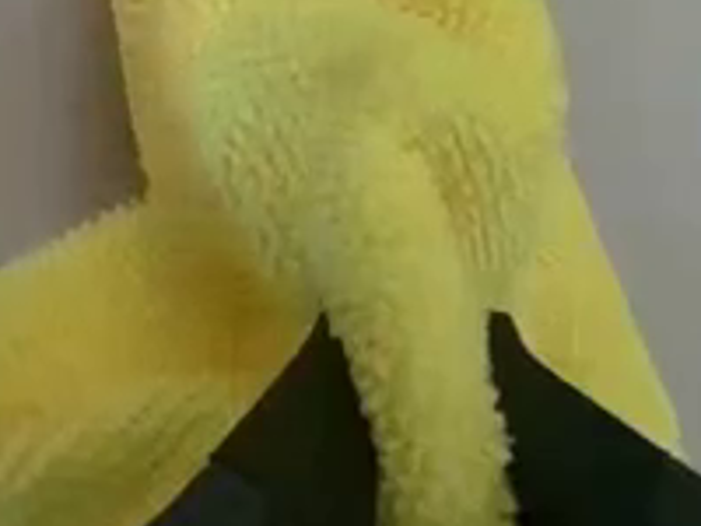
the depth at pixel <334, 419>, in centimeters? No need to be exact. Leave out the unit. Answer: 8
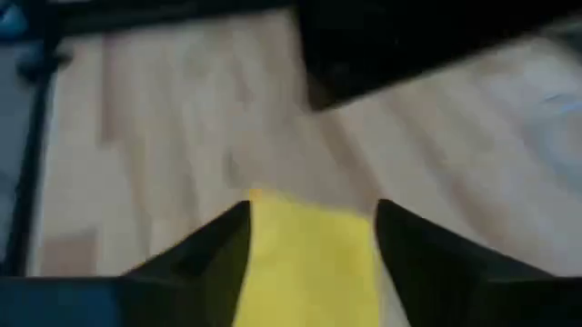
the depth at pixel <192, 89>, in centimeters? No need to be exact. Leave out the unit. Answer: 36
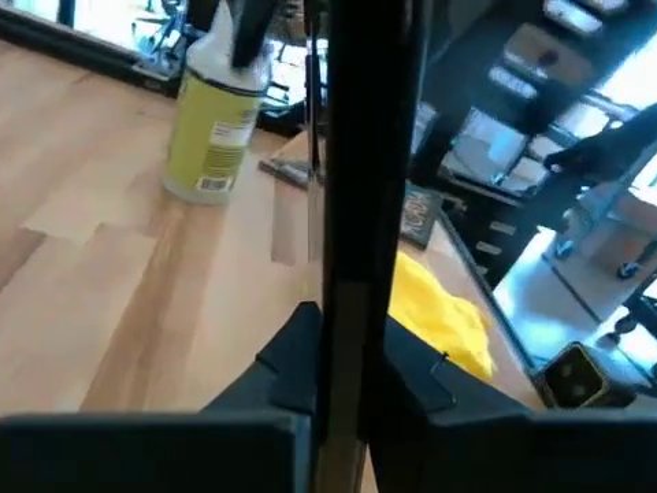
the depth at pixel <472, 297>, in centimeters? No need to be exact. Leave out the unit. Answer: 46
